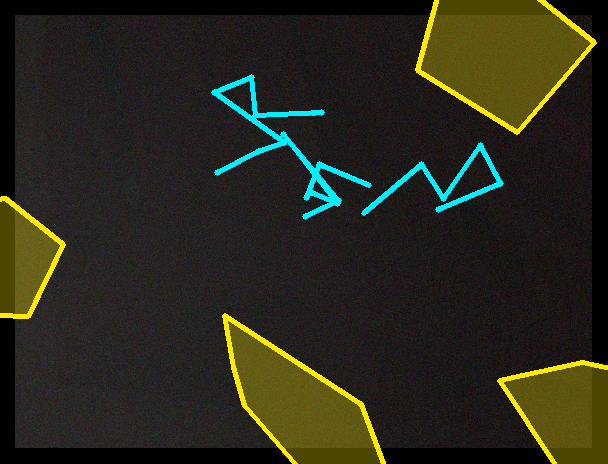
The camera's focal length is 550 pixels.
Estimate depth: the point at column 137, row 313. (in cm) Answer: 22.7
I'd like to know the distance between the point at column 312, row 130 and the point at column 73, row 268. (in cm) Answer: 12.1
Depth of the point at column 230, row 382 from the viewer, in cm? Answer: 23.6
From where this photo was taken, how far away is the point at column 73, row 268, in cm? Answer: 23.9
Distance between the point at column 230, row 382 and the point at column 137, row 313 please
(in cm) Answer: 4.9
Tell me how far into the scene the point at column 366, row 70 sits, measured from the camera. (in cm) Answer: 24.1
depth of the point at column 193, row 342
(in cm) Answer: 23.0
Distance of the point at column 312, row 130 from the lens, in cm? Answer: 24.1
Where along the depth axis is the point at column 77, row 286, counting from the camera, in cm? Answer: 23.5
